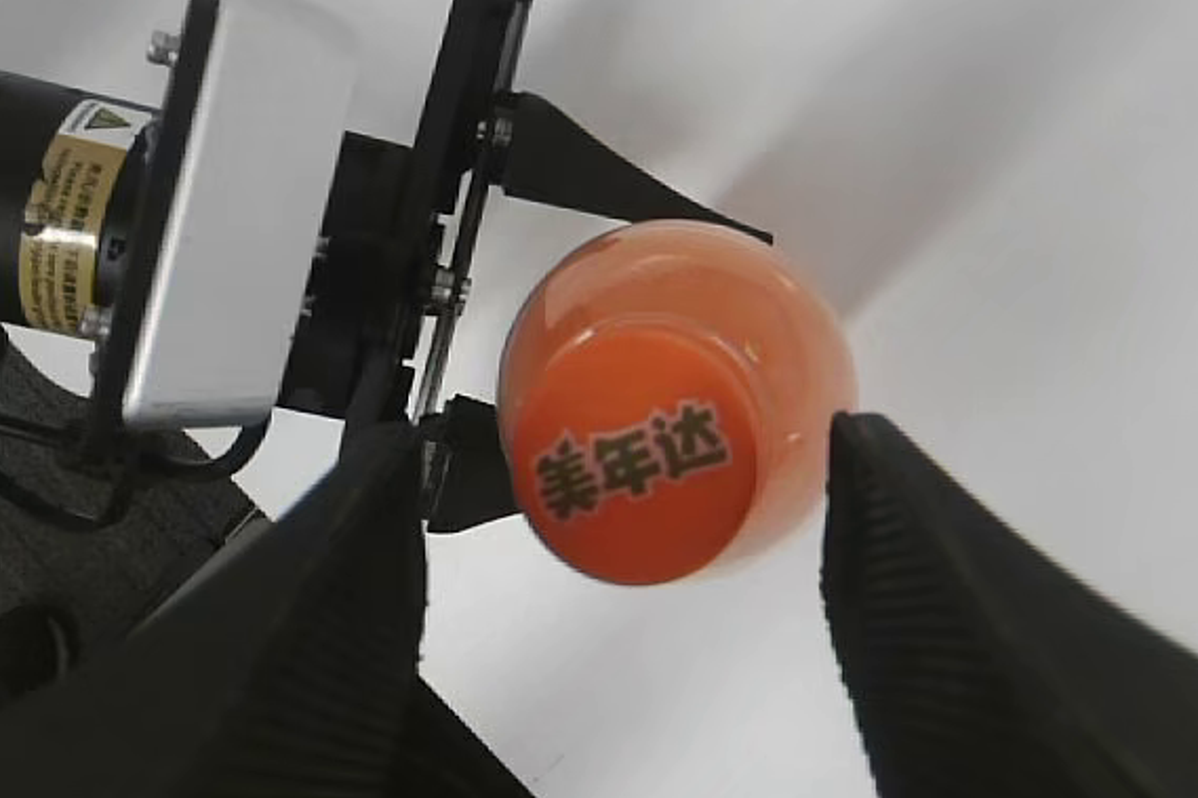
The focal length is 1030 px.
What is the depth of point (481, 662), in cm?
37.5
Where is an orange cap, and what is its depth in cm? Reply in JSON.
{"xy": [634, 445], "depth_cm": 11.6}
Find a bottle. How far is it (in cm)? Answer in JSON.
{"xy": [676, 367], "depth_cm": 11.8}
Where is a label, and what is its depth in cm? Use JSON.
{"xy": [87, 152], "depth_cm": 22.5}
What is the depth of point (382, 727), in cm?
10.3
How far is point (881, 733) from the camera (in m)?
0.10
